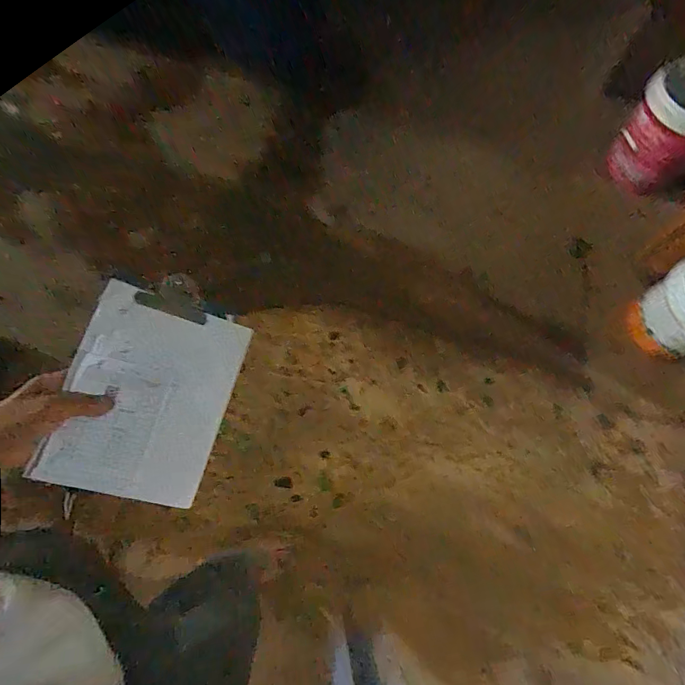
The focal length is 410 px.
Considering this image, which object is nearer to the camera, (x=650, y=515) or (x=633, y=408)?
(x=650, y=515)

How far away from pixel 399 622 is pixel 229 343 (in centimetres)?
96.1

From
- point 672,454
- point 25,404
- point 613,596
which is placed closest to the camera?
point 25,404

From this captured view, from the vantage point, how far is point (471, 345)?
4.057ft

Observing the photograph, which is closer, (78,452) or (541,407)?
(78,452)

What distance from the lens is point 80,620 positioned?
0.361 metres

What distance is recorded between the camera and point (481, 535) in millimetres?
1130

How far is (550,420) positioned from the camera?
120.2cm

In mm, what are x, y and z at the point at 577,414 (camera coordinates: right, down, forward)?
(701, 215, 1216)

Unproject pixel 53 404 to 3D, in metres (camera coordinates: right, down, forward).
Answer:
(-0.307, 0.066, 0.432)

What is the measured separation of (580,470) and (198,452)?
1094 millimetres

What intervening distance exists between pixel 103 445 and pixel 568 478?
1167mm

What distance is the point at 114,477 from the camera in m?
0.450

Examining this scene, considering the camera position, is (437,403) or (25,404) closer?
(25,404)

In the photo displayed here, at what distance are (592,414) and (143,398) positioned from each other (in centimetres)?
123.0

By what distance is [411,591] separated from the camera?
110.4 cm

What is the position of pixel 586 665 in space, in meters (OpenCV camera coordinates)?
(0.580, 0.770, 0.970)

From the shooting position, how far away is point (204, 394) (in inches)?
19.76

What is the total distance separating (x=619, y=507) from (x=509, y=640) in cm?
44.3

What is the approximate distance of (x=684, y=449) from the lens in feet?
3.715

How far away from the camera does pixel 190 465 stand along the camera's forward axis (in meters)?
0.480

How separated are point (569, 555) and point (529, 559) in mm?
99

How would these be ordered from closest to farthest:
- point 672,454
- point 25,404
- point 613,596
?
point 25,404, point 613,596, point 672,454
